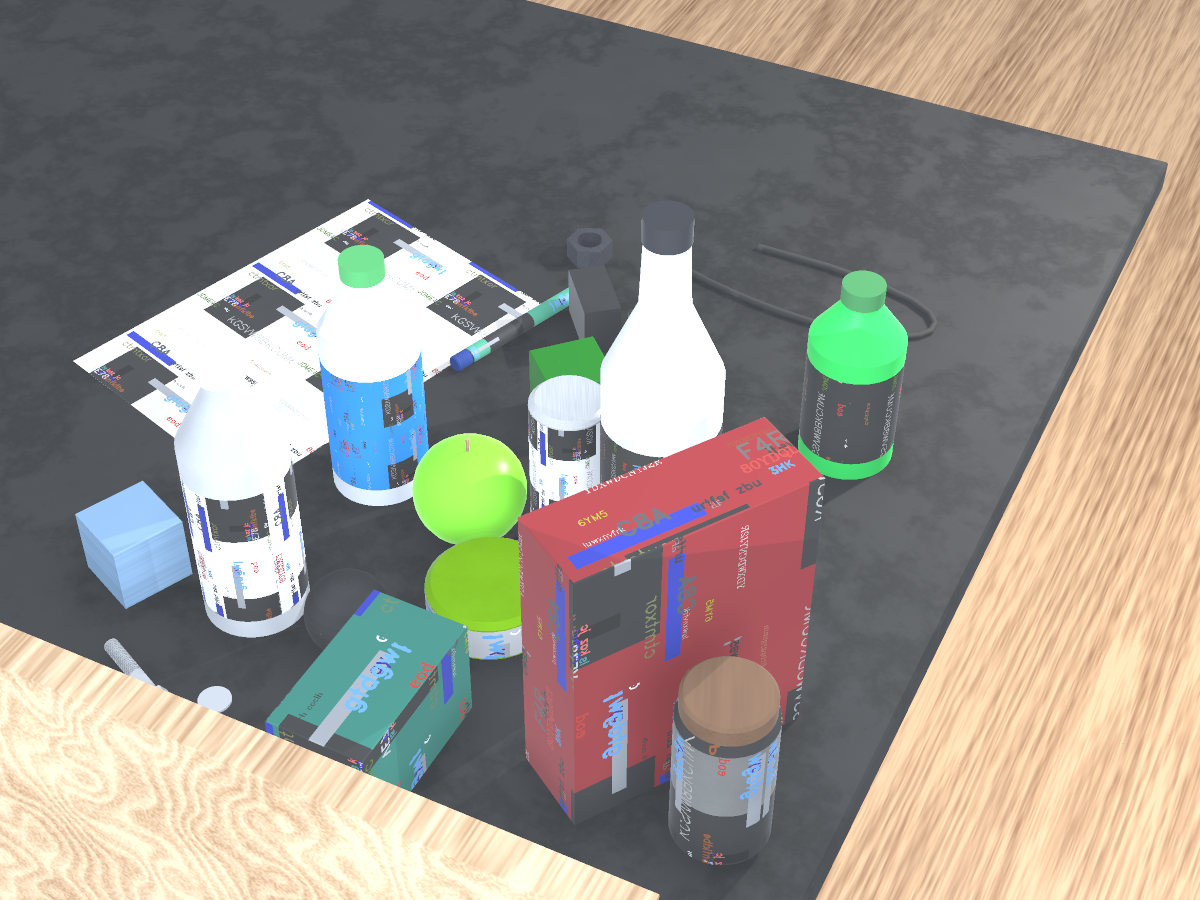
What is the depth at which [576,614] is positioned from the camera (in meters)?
1.032

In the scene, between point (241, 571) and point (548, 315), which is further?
point (548, 315)

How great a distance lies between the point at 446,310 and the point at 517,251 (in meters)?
0.095

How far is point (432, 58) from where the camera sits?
5.913 ft

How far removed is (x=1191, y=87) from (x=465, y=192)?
1.665m

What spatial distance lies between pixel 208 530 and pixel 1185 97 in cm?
211.7

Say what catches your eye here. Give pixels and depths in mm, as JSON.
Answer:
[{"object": "can", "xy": [480, 594], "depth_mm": 1246}, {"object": "nut", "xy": [589, 247], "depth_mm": 1555}]

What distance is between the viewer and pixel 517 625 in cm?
123.2

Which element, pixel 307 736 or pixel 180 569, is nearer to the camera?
pixel 307 736

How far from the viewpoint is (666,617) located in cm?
107.7

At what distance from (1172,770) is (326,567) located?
1.033 m

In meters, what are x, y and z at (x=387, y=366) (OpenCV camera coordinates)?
(-0.140, -0.055, 1.277)

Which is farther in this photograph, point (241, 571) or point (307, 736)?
point (241, 571)

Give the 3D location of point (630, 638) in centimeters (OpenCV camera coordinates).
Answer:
(1.7, 10.4, 107.1)

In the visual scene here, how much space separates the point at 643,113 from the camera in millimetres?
1734

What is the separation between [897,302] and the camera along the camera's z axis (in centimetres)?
153.2

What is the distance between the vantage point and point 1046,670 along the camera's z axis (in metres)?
2.061

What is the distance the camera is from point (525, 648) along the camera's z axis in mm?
1119
